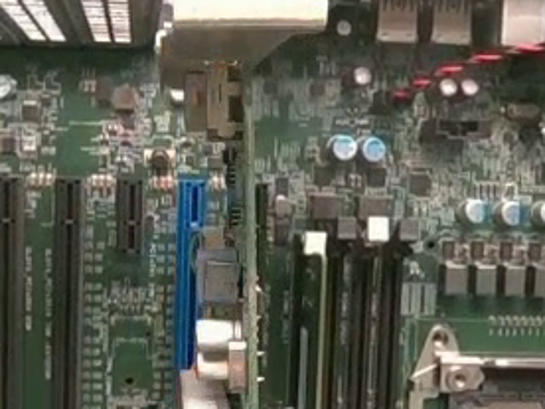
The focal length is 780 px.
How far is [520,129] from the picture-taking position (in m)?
0.28

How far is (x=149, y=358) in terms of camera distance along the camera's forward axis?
0.860ft

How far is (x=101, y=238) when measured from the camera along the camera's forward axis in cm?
25.8

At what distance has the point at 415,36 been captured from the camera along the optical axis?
0.26 m

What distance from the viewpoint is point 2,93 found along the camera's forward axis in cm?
24.8

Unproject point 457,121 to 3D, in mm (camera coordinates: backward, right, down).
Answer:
(-262, 59, -27)

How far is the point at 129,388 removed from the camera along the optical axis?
0.26 meters

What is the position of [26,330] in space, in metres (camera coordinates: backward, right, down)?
(-0.255, -0.083, 0.043)

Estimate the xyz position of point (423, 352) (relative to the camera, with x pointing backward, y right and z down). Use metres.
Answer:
(-0.278, 0.051, 0.051)

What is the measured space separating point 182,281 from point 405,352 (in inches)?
3.24

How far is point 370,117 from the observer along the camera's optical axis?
27.1cm

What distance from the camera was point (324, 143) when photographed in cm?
26.9

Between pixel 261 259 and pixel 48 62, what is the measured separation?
9.7 cm

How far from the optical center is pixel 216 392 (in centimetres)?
15.1

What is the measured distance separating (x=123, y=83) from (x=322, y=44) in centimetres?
6.8

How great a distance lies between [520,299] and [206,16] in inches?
7.96

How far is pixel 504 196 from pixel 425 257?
35 millimetres

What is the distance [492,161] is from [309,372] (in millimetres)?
96
